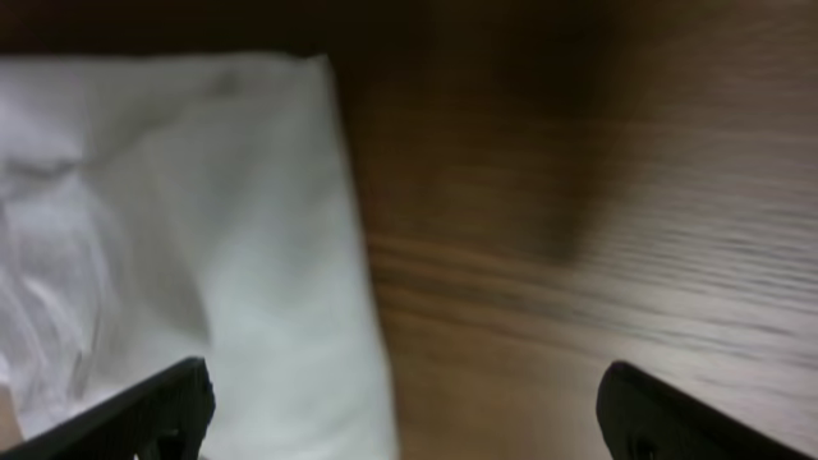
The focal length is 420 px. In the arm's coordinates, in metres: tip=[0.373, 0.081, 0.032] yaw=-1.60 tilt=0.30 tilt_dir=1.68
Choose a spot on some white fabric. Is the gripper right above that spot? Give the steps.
White fabric: pixel (180, 235)
Where the gripper would land: (446, 278)
Offset right in the image ≈ -0.105 m
Offset up in the image ≈ -0.002 m
Image right, in the arm's axes = (cos(yaw), sin(yaw)) = (cos(-1.60), sin(-1.60)) = (-0.029, -1.000)
Image up, in the arm's axes = (-sin(yaw), cos(yaw)) = (1.000, -0.029)
Move = offset right × image right + offset up × image up = -0.105 × (-0.029, -1.000) + (-0.002) × (1.000, -0.029) = (0.001, 0.105) m
New position = tip + move = (0.373, 0.081) + (0.001, 0.105) = (0.374, 0.186) m
Distance to move = √(0.001² + 0.105²) = 0.105 m
Lined up (within 0.02 m)? 0.105 ≥ 0.02, so no
